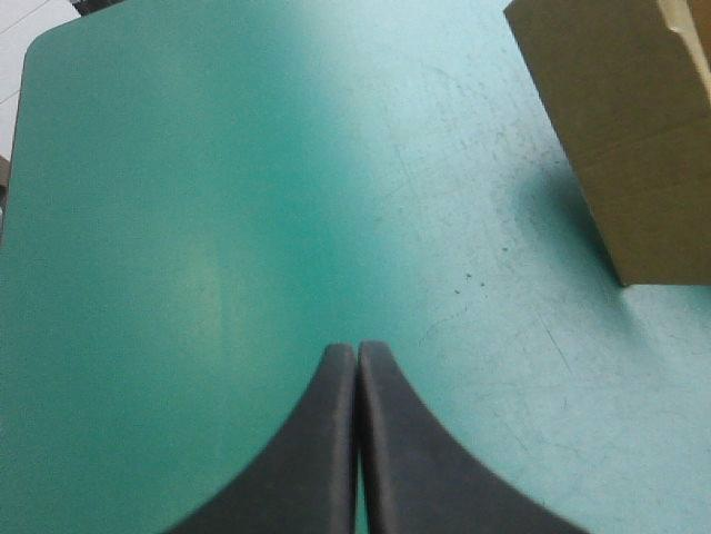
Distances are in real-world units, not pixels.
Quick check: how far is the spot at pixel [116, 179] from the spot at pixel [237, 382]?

233 mm

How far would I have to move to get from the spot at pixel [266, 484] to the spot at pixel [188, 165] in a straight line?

441 mm

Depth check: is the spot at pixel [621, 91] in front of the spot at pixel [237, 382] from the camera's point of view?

yes

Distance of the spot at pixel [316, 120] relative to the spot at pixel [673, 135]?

282 mm

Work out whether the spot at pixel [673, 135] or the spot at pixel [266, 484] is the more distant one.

the spot at pixel [673, 135]

